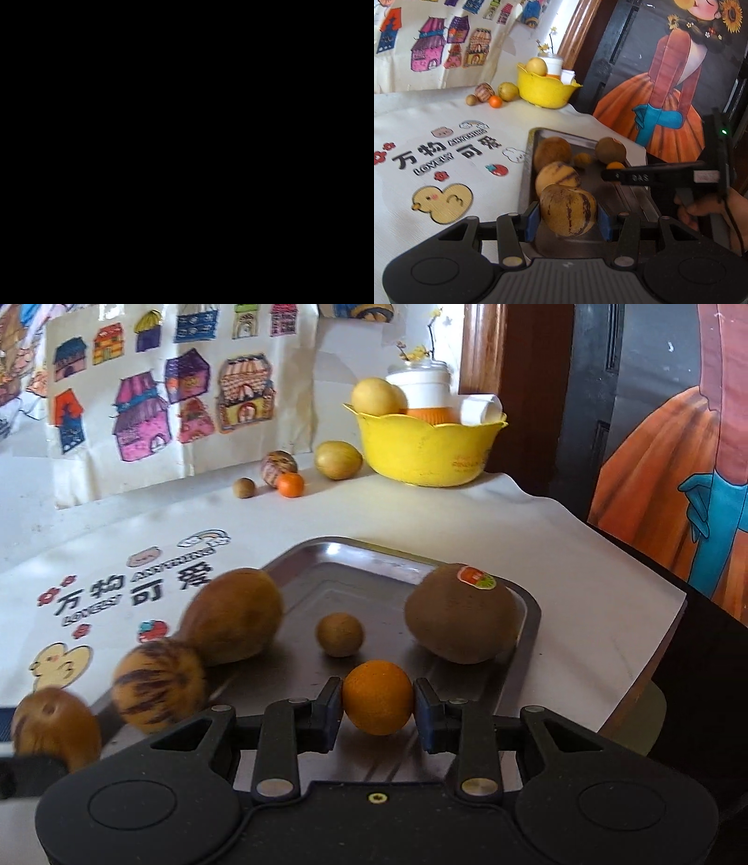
Is the yellowish striped melon at (568, 209) in front of the bigger brown fruit at (552, 150), as seen from the camera? Yep.
Depth to pixel (475, 23), please. 0.328 m.
What depth does the camera see the steel tray at (526, 177) at? 0.234 m.
So how far away from us is pixel (699, 239) in this picture? 0.060 m.
I want to know how far pixel (440, 102) is from the camera. 0.357 m.
How much distance separates the camera from pixel (627, 29)? 0.695 m.
which is nearer, pixel (466, 60) or pixel (523, 39) Pixel (466, 60).
does pixel (538, 188) exceed 0.1 m in distance from the camera Yep.
